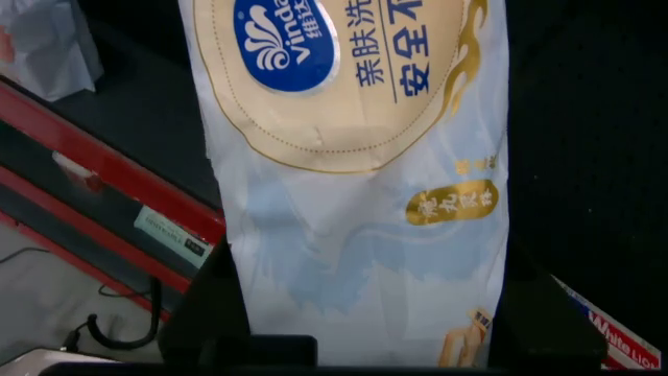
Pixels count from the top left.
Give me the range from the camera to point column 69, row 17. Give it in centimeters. Somewhere near 32.4 cm.
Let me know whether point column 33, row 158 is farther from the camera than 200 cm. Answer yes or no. no
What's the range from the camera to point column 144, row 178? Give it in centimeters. It's 36.6 cm away.
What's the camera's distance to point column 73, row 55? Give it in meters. The depth is 0.350 m.
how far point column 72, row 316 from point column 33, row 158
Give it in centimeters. Just about 57.2 cm.
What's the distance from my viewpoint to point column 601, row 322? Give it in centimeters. Point column 601, row 322 sits about 37.3 cm away.
